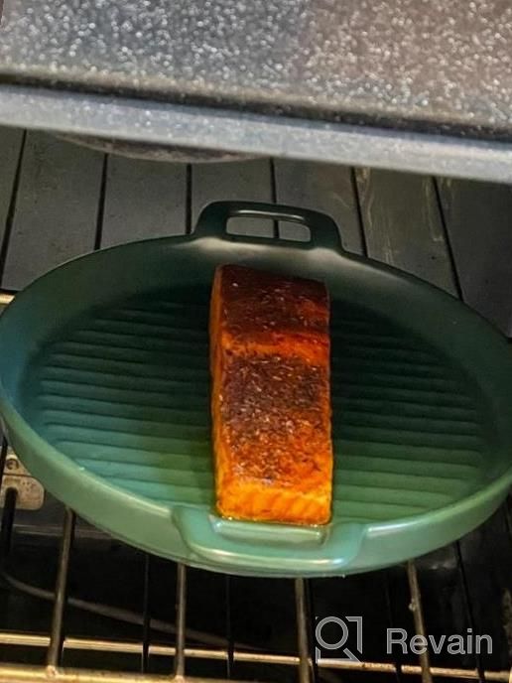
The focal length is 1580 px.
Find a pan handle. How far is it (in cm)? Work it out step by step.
Pixel: (269, 544)
Edge pixels: (180, 532), (358, 552)
Apparent span = sqrt((358 - 180)**2 + (552 - 532)**2) = 179 px
Physical span ~ 9.2 cm
Distance = focal length * physical span / apparent span = 1580 * 9.2 / 179 = 81.2 cm
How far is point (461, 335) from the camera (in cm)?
101.8
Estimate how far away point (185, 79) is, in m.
0.68
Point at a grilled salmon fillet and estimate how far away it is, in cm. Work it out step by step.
Pixel: (270, 396)
Edge pixels: (260, 271), (278, 521)
Apparent span = sqrt((278 - 260)**2 + (521 - 271)**2) = 251 px
Physical span ~ 13.9 cm
Distance = focal length * physical span / apparent span = 1580 * 13.9 / 251 = 87.5 cm
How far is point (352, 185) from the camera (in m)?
1.14
